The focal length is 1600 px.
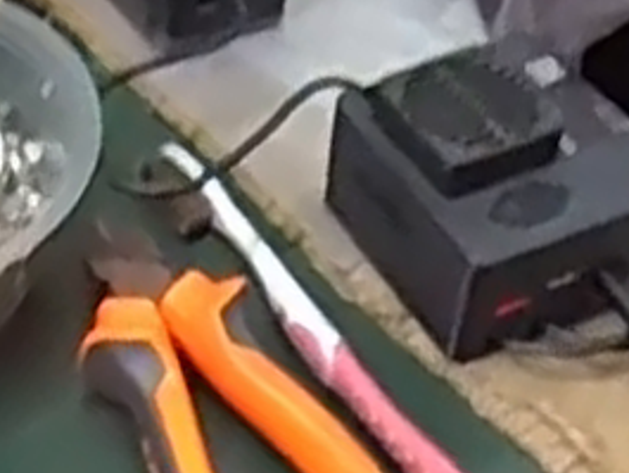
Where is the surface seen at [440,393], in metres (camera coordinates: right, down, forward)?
(0.035, 0.044, 0.460)

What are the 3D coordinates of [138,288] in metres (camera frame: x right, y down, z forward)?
(-0.050, 0.015, 0.454)

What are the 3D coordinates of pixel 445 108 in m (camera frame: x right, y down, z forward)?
(0.036, -0.036, 0.453)

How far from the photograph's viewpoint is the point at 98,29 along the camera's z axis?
0.55 metres

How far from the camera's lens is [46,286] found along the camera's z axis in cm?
46.2

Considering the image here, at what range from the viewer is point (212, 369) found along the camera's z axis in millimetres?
434

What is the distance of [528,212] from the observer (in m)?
0.45

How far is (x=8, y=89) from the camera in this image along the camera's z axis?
0.48 meters

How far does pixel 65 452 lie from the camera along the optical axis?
44.5cm

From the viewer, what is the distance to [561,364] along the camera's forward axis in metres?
0.47

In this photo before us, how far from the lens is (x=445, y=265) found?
0.44m

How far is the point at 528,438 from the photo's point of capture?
0.45 meters
